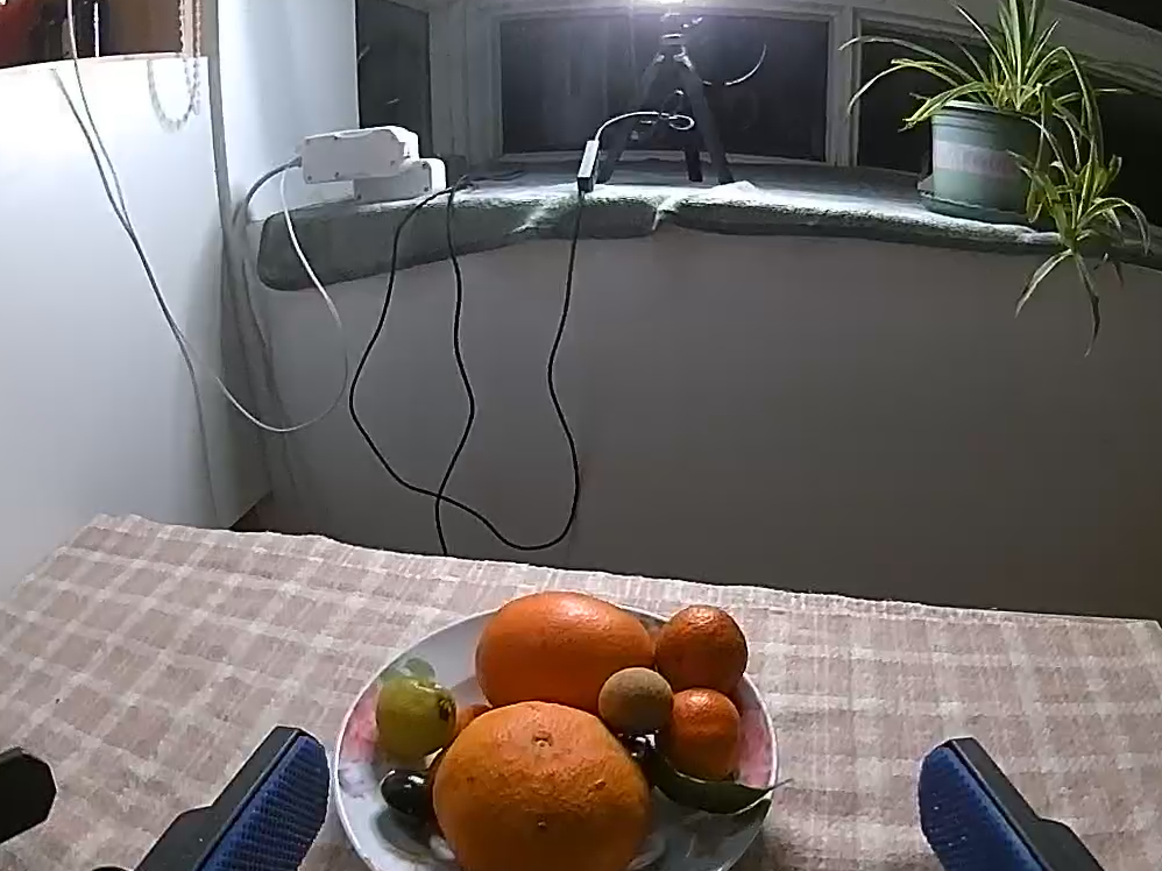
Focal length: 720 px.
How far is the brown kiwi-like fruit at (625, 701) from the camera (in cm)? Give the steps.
Actual size: about 2.7 cm
Edges: (599, 701), (672, 701)
Size in pixels = 672 - 599 = 73 px
Depth = focal length * actual size / size in pixels = 720 * 2.7 / 73 = 26.6 cm
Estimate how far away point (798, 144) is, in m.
1.189
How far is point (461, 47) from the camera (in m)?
1.117
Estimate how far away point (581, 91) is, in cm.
121.8
